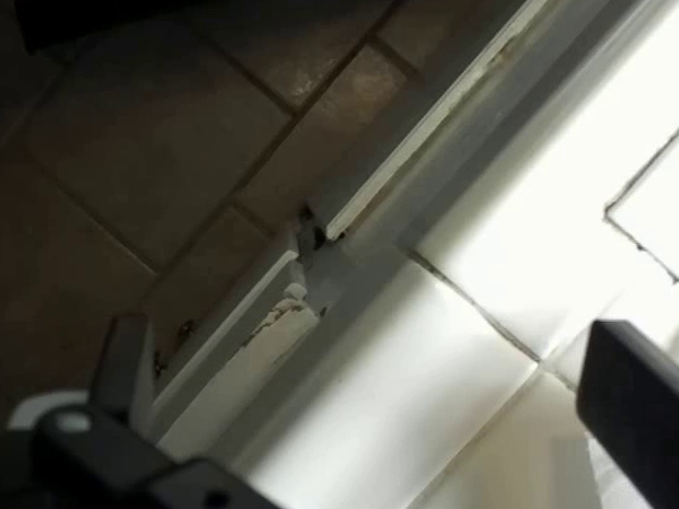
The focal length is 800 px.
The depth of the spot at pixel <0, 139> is 46.3 inches.
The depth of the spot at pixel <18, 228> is 46.9 inches.
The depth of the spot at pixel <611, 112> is 12.8 inches.
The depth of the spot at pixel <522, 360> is 12.4 inches.
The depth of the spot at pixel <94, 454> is 4.1 inches.
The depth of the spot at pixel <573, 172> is 12.7 inches.
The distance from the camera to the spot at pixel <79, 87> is 46.2 inches.
